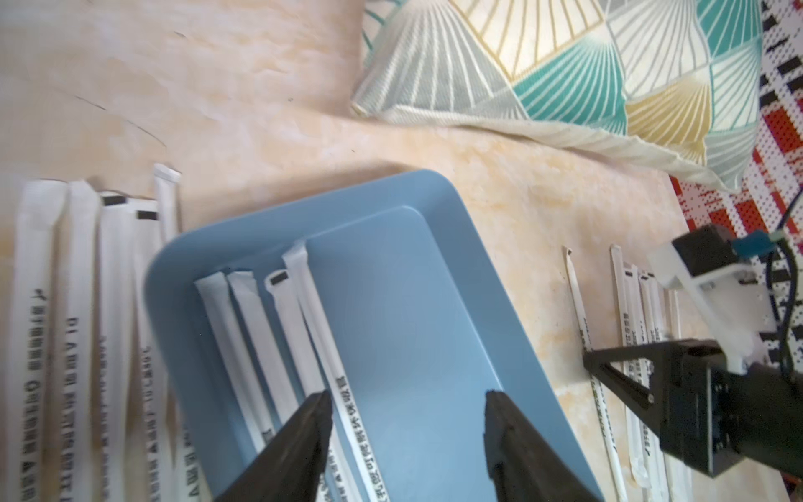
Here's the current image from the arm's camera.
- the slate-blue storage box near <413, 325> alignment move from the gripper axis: Right: 0.006 meters, then down: 0.051 meters.
